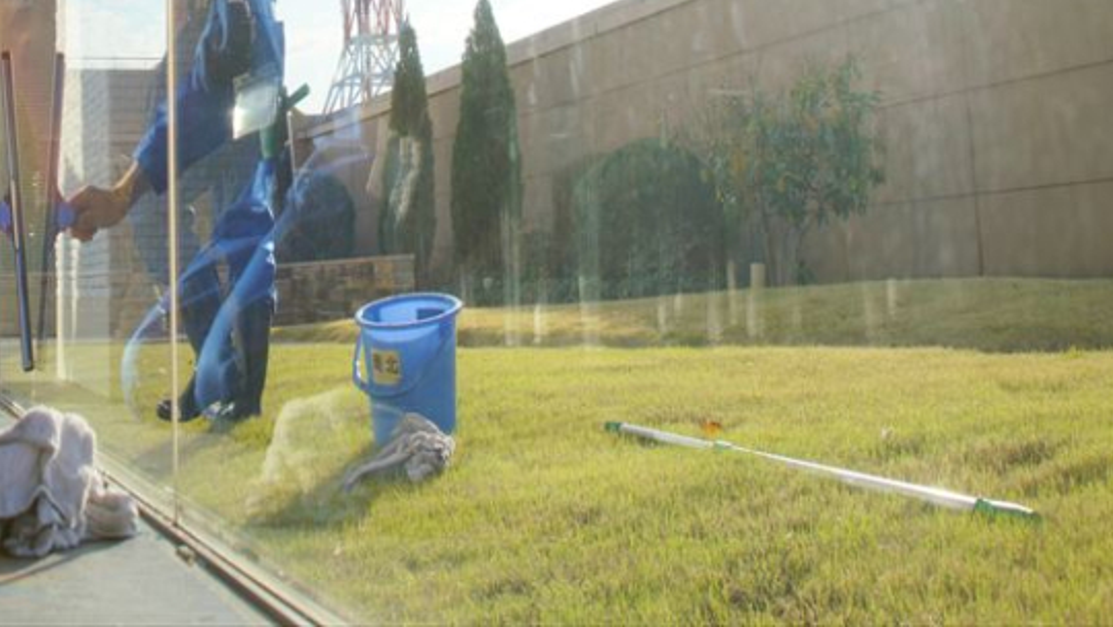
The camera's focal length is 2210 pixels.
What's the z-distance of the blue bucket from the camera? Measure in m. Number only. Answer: 4.11
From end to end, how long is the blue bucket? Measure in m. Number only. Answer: 0.28
